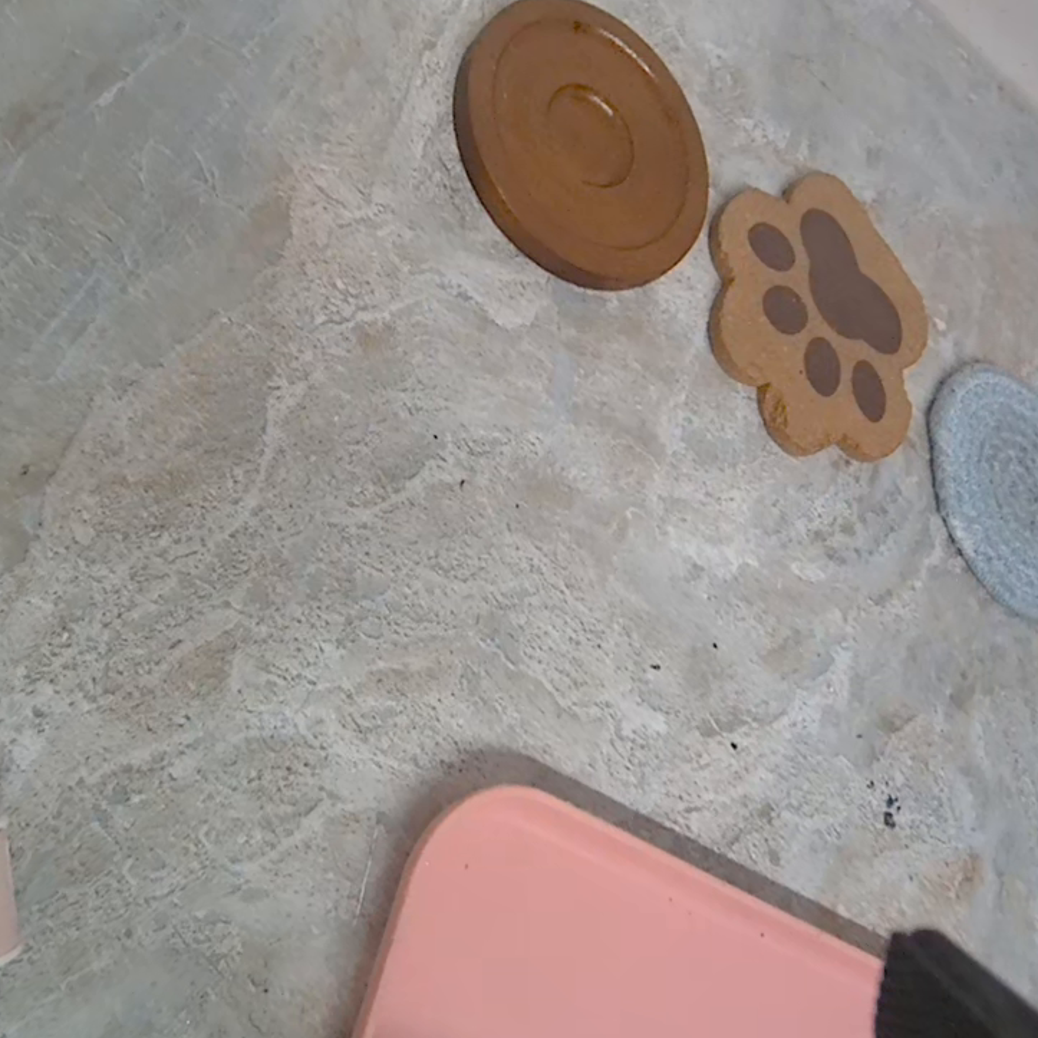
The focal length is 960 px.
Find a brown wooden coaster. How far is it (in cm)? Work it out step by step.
Location: (573, 118)
Opposite edges: (492, 20), (668, 269)
Size in the image = sqrt((668 - 492)**2 + (269 - 20)**2) = 305 px
True size ~ 10.8 cm
Depth = focal length * true size / size in the image = 960 * 10.8 / 305 = 34.0 cm
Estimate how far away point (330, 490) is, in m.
0.286
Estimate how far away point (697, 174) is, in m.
0.382
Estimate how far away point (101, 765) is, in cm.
23.8
